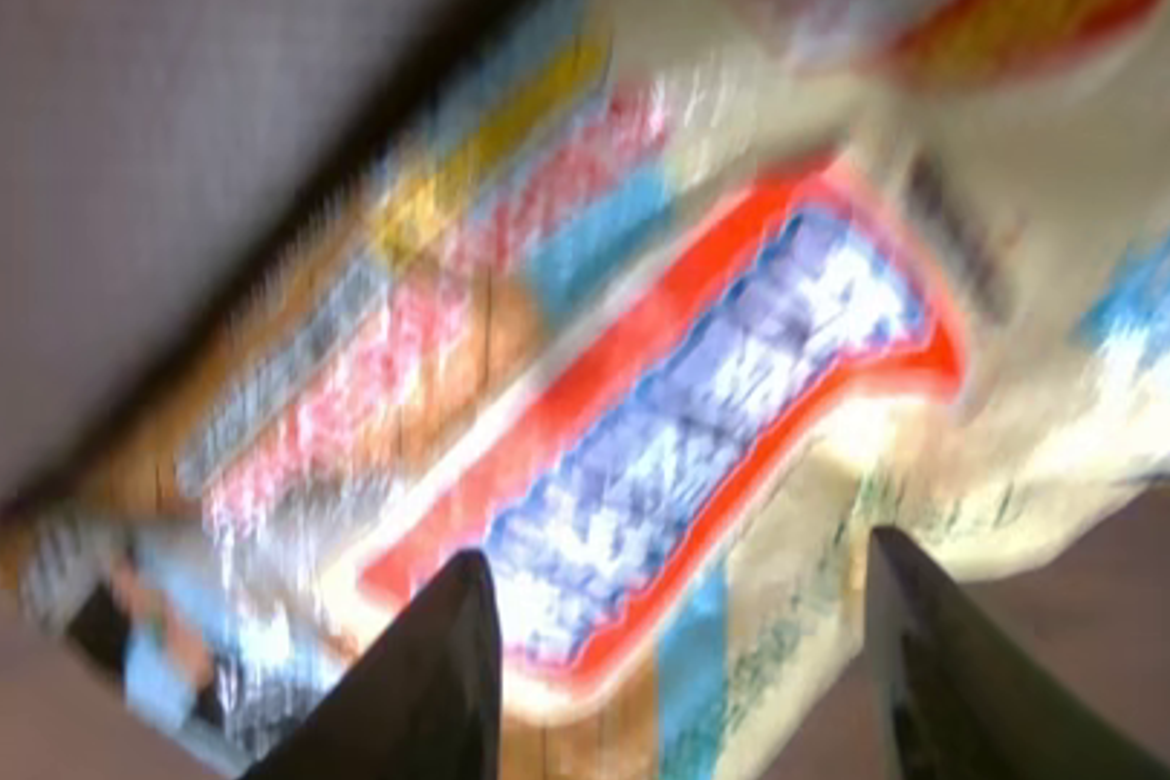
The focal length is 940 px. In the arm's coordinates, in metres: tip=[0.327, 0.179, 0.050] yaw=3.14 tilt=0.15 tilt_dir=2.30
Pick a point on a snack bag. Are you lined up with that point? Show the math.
Snack bag: pixel (648, 345)
Going straight down, the gripper lands at: (632, 419)
Gap right in the picture ≈ 0.002 m
Gap up in the picture ≈ 0.010 m
Picture right, in the arm's axes = (cos(yaw), sin(yaw)) = (cos(3.14), sin(3.14)) = (-1.000, 0.002)
Picture up, in the arm's axes = (-sin(yaw), cos(yaw)) = (-0.002, -1.000)
Move = gap right × picture right + gap up × picture up = 0.002 × (-1.000, 0.002) + 0.010 × (-0.002, -1.000) = (-0.002, -0.010) m
Target = tip + move = (0.327, 0.179) + (-0.002, -0.010) = (0.325, 0.169) m
Length of the move = √((-0.002)² + (-0.010)²) = 0.010 m
Lined up (within 0.02 m)? 0.010 < 0.02, so yes
